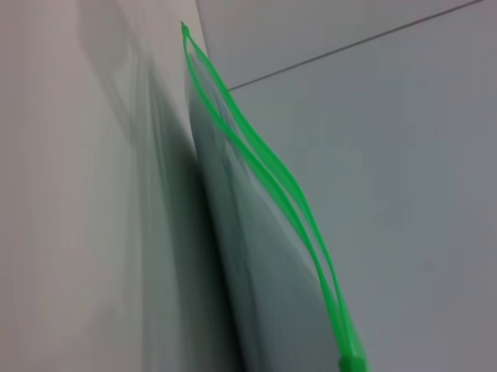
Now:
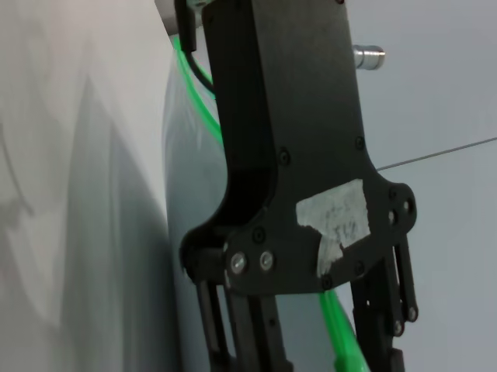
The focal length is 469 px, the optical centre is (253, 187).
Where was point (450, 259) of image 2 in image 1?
[470, 115]
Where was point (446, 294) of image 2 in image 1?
[466, 149]
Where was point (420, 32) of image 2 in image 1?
out of view
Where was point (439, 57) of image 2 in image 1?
out of view
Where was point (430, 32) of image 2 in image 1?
out of view
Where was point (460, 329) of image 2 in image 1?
[480, 181]
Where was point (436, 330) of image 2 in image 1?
[456, 183]
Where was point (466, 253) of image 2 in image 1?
[487, 107]
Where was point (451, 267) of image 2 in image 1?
[471, 123]
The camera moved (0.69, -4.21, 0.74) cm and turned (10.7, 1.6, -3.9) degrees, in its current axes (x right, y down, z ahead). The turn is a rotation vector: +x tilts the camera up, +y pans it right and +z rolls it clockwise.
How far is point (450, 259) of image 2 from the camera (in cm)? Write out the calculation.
Match in image 1: (470, 115)
Lens distortion: small
Corrected for the turn = (470, 115) rotated by (-10.7, -1.6, 3.9) degrees = (454, 218)
Parallax in y = 218 - 259 = -41 px
Pixels from centre = 218 - 187 = 31 px
Depth = (focal length * move down - pixels from centre * move ahead) / parallax = (469 * (-4.21) - 31 * 0.74) / (-41) = (-1974.49 - 22.94) / (-41) = -1997.43 / (-41) = 48.7 cm
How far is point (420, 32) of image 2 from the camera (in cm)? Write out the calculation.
Match in image 1: out of view, so can't triangulate
Depth by eye ≈ 60.7 cm
